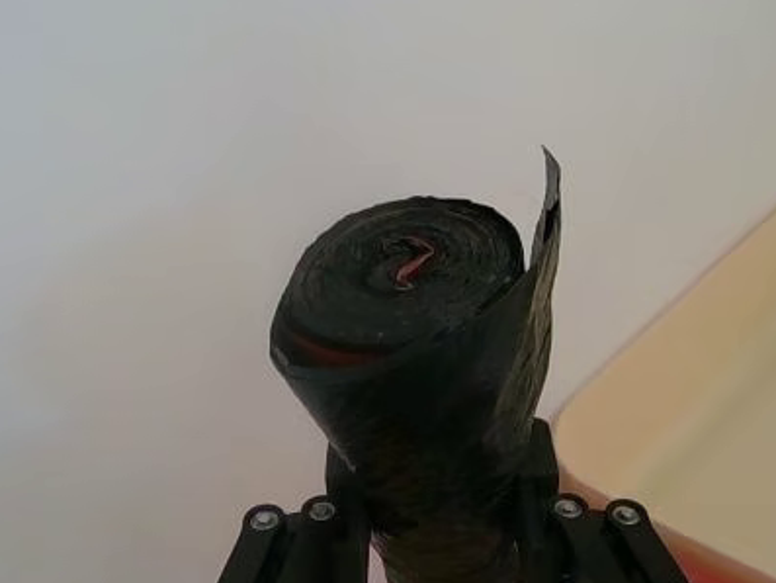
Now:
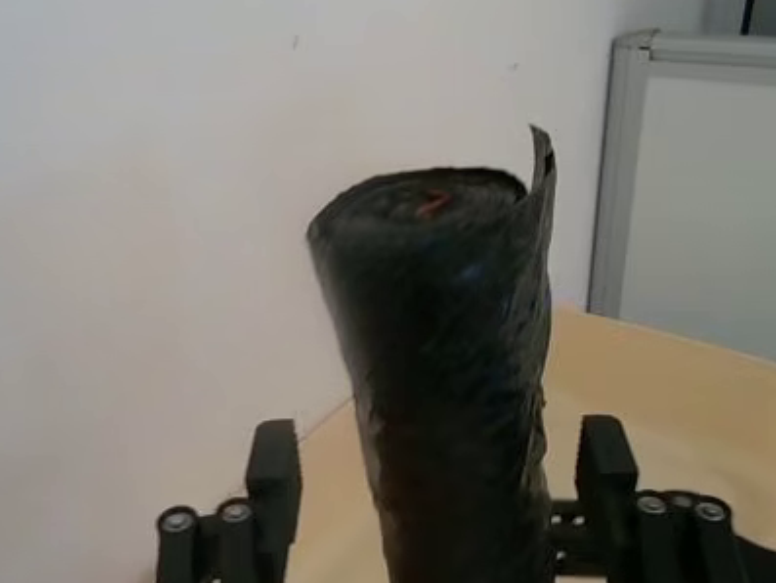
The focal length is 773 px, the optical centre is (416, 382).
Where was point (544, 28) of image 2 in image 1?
out of view
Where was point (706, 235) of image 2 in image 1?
out of view
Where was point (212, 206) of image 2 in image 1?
[557, 112]
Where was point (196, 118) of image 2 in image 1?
[538, 37]
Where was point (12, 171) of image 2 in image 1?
[416, 110]
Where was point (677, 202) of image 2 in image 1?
out of view
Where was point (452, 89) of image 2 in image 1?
out of view
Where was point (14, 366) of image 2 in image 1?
hidden
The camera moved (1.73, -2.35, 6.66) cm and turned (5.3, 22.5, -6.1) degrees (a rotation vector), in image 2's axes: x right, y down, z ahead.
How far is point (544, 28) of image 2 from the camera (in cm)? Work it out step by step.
In image 1: out of view, so can't triangulate
Depth ≈ 62.1 cm
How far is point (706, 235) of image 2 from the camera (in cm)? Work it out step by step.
In image 1: out of view, so can't triangulate
Depth ≈ 81.1 cm
